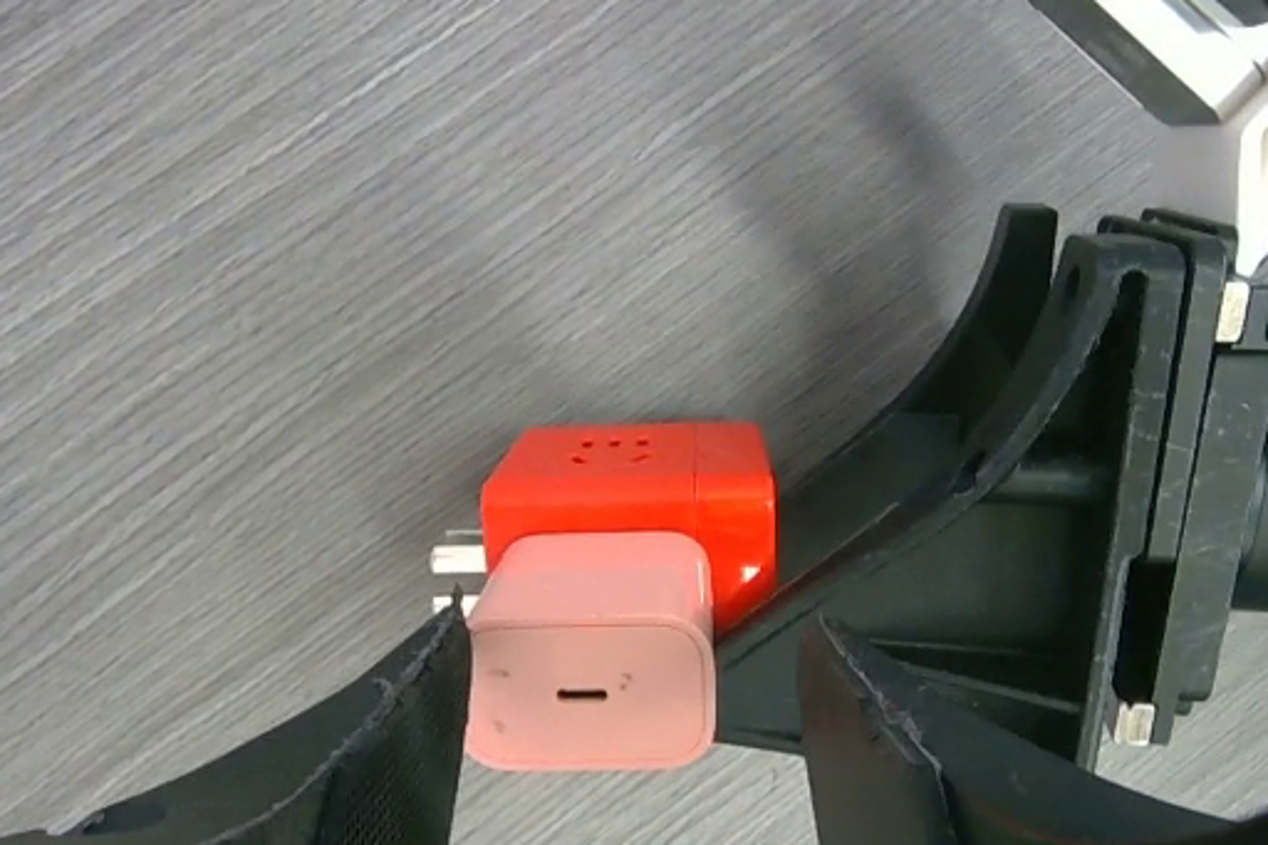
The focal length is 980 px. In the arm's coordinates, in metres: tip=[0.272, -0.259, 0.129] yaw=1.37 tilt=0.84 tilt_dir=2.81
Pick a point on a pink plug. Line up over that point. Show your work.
Pink plug: at (593, 620)
Going straight down, the gripper lands at: (637, 622)
Offset right in the picture ≈ -0.006 m
Offset up in the picture ≈ 0.001 m
Picture right, in the arm's axes = (cos(yaw), sin(yaw)) = (cos(1.37), sin(1.37)) = (0.199, 0.980)
Picture up, in the arm's axes = (-sin(yaw), cos(yaw)) = (-0.980, 0.199)
Move = offset right × picture right + offset up × picture up = -0.006 × (0.199, 0.980) + 0.001 × (-0.980, 0.199) = (-0.002, -0.006) m
New position = tip + move = (0.272, -0.259) + (-0.002, -0.006) = (0.270, -0.265) m
Distance to move = √((-0.002)² + (-0.006)²) = 0.006 m
Lined up to begin with (within 0.02 m)? 0.006 < 0.02, so yes
